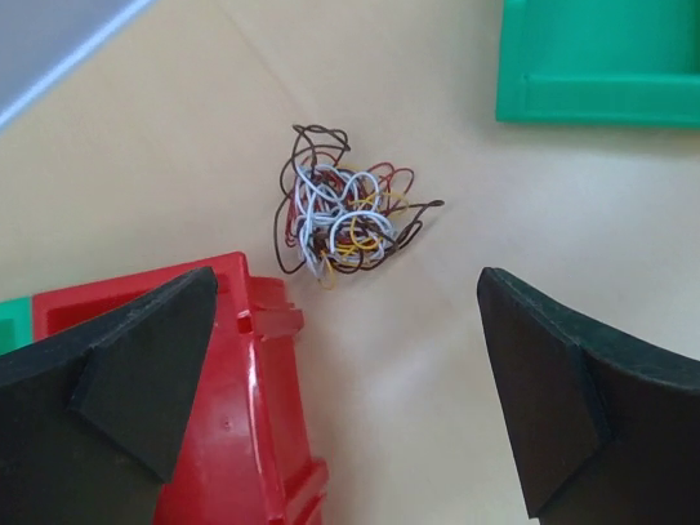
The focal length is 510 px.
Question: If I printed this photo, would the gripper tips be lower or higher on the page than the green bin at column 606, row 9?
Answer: Lower

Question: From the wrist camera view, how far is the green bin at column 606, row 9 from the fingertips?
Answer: Around 25.3 cm

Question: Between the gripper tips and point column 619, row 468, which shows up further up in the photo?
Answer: The gripper tips

